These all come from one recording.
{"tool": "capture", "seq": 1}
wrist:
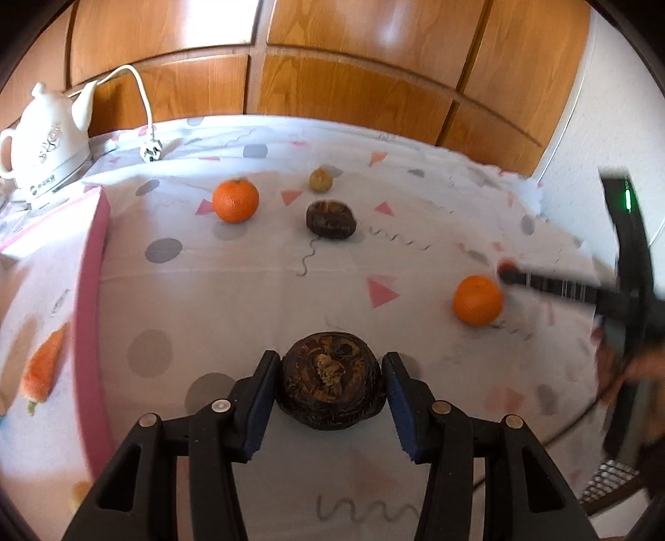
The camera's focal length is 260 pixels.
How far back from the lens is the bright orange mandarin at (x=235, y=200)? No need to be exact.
Approx. 180 mm
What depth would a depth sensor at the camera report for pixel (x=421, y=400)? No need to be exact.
Approx. 78 mm
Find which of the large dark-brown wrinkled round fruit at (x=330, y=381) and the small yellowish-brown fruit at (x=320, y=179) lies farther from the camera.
The small yellowish-brown fruit
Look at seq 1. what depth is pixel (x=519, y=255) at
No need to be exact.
Approx. 283 mm
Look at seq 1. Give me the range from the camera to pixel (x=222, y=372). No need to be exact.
Approx. 120 mm
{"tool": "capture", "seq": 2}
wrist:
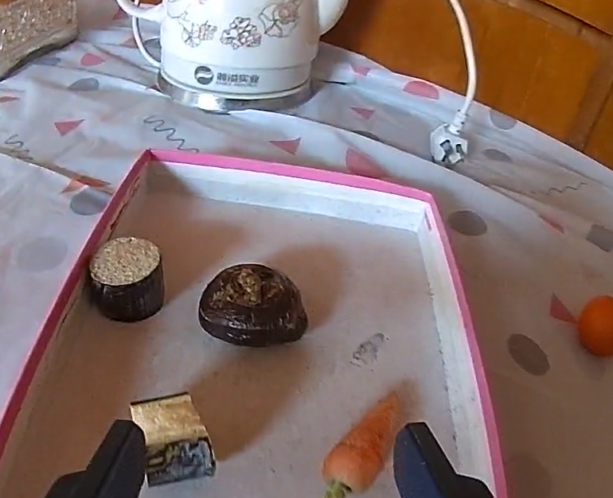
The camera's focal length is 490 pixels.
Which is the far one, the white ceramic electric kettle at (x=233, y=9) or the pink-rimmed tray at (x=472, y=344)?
The white ceramic electric kettle
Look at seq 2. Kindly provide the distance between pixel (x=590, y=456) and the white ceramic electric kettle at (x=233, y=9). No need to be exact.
Approx. 402 mm
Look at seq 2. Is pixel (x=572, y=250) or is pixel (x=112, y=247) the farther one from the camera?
Pixel (x=572, y=250)
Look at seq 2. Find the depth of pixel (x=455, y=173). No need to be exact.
Approx. 379 mm
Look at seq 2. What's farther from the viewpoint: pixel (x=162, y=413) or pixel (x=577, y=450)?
Pixel (x=577, y=450)
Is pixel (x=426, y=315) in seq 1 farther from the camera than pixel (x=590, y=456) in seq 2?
No
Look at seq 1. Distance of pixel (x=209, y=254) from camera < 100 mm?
No
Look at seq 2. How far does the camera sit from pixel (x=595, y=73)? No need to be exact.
Approx. 426 mm
